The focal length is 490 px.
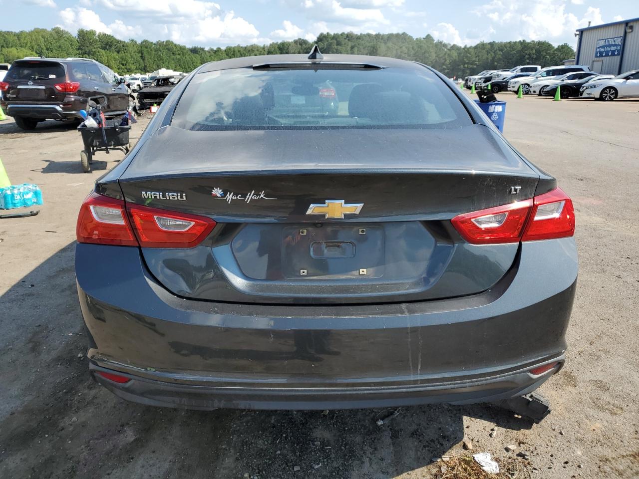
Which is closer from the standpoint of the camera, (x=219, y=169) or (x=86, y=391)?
(x=219, y=169)

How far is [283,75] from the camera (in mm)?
2863

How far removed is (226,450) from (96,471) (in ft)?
1.83

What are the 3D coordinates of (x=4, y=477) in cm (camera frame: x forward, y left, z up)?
(208, 134, -101)

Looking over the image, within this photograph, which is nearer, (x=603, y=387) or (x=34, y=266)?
(x=603, y=387)

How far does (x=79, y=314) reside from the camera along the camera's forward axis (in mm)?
3475

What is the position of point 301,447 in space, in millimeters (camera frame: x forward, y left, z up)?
(2260, 82, -960)

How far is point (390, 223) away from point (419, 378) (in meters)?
0.58

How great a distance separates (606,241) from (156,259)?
4609mm

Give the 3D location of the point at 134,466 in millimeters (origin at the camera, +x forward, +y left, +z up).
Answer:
(2145, 810, -996)

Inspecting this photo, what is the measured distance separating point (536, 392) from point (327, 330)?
57.8 inches

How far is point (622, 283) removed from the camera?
3926 mm

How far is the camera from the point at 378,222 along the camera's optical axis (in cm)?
176

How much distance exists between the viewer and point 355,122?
239 centimetres

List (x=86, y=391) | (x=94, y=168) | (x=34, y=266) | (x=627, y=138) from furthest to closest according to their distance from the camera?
(x=627, y=138)
(x=94, y=168)
(x=34, y=266)
(x=86, y=391)

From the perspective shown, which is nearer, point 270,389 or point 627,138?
point 270,389

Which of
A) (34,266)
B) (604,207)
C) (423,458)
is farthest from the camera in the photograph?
(604,207)

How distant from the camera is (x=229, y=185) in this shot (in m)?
1.71

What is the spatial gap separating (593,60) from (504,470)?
5351 cm

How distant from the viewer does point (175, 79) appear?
26344mm

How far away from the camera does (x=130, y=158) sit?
202cm

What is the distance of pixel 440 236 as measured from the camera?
1783 millimetres

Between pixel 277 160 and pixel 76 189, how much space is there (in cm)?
661
